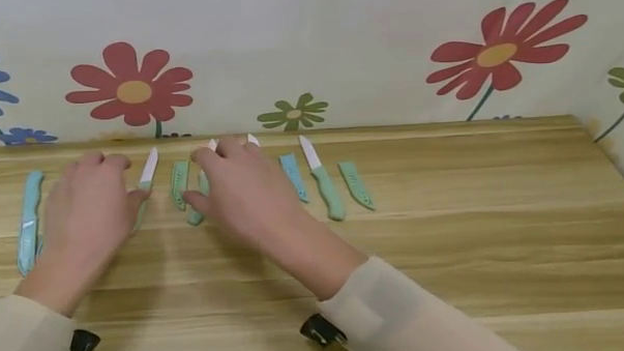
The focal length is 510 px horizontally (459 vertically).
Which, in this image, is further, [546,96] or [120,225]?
[546,96]

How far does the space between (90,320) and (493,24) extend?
55.3 cm

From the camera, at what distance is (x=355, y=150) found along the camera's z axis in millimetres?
692

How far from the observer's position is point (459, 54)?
630 millimetres

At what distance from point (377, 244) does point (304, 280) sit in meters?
0.178

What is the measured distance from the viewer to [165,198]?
23.80 inches

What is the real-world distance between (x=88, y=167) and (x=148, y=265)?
156mm

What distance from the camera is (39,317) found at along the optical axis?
35.5cm

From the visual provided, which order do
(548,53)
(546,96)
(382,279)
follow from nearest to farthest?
(382,279), (548,53), (546,96)

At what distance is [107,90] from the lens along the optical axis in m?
0.555

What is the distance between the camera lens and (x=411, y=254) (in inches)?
23.56

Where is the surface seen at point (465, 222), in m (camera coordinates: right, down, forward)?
(0.171, 0.059, 0.635)

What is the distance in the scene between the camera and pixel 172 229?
579mm

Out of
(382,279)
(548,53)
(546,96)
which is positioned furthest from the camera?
(546,96)

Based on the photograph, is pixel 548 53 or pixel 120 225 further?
pixel 548 53

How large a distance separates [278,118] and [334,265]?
0.300m

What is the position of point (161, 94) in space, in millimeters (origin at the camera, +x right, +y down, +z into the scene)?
(-178, -108, 586)

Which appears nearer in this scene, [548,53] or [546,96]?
[548,53]

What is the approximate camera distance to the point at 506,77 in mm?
696

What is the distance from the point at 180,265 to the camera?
0.551 metres

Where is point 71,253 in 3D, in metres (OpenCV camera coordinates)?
(-0.195, 0.071, 0.389)

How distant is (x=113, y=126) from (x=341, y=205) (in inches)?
12.14

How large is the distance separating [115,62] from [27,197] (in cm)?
21.2
